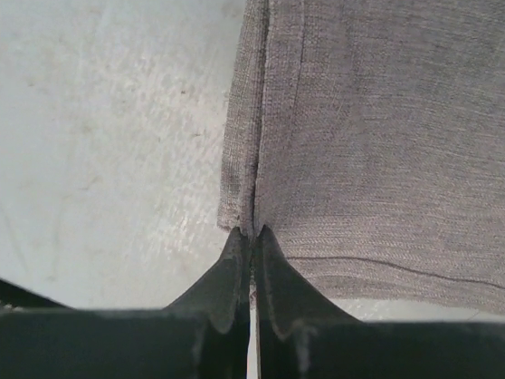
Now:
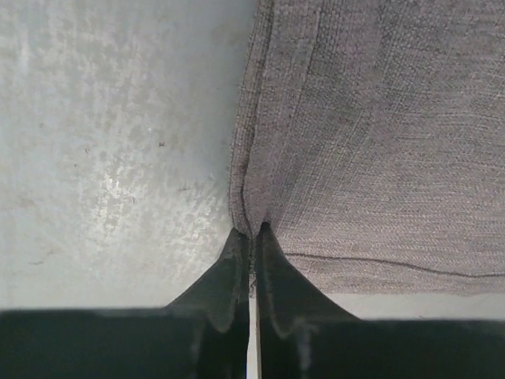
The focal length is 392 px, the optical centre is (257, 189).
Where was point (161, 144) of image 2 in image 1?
[183, 92]
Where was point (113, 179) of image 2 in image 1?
[147, 118]
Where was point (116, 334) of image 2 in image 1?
on the gripper
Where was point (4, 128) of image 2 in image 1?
[84, 65]
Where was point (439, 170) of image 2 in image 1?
[398, 146]
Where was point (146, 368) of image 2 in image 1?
on the gripper
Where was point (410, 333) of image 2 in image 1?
on the gripper
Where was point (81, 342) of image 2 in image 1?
on the gripper
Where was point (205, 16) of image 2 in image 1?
out of view
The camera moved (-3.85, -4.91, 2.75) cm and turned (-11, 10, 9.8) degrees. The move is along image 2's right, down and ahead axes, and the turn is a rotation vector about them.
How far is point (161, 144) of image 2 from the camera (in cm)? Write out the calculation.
Same point in image 1: (183, 92)
Lens distortion: small
Without the rotation = (183, 92) rotated by (11, -10, -9.8) degrees = (76, 22)
Disparity in y = 22 - 144 = -122 px
Pixels from centre = 22 - 189 = -167 px
Depth = (focal length * move down - pixels from centre * move ahead) / disparity = (392 * (-4.91) - (-167) * 2.75) / (-122) = (-1924.72 - (-459.25)) / (-122) = -1465.47 / (-122) = 12.0 cm
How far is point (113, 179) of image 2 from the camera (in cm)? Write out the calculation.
Same point in image 1: (147, 118)
Lens distortion: small
Without the rotation = (147, 118) rotated by (11, -10, -9.8) degrees = (41, 57)
Disparity in y = 57 - 179 = -122 px
Pixels from centre = 57 - 189 = -132 px
Depth = (focal length * move down - pixels from centre * move ahead) / disparity = (392 * (-4.91) - (-132) * 2.75) / (-122) = (-1924.72 - (-363)) / (-122) = -1561.72 / (-122) = 12.8 cm
